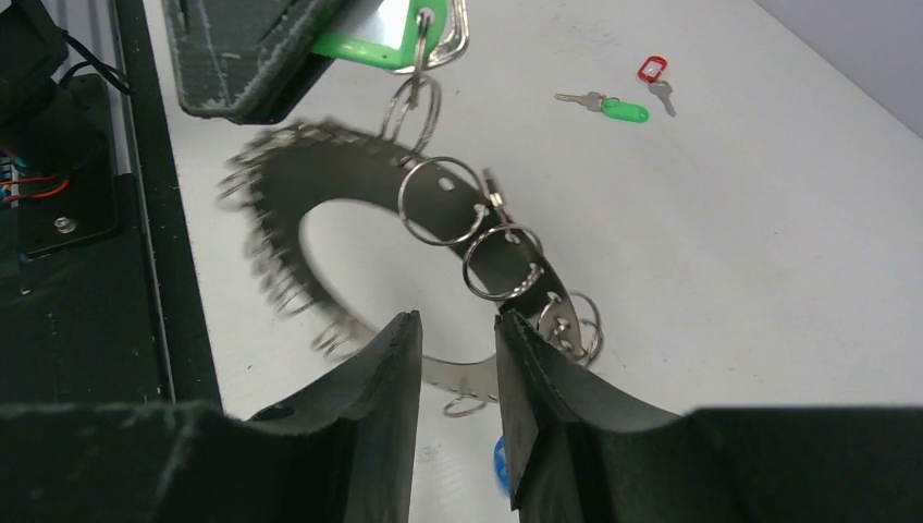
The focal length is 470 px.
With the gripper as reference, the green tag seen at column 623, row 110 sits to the right.
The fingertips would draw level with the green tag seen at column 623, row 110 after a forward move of 13.5 inches.
